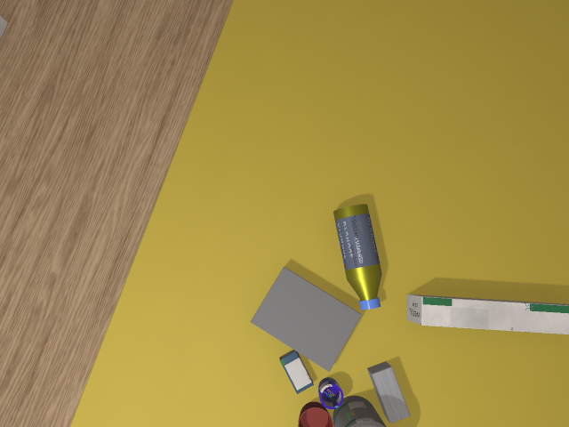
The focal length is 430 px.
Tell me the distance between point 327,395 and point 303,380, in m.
0.049
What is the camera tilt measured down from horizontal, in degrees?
82
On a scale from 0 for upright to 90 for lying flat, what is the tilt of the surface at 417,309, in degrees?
0
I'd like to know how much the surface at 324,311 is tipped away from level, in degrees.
0
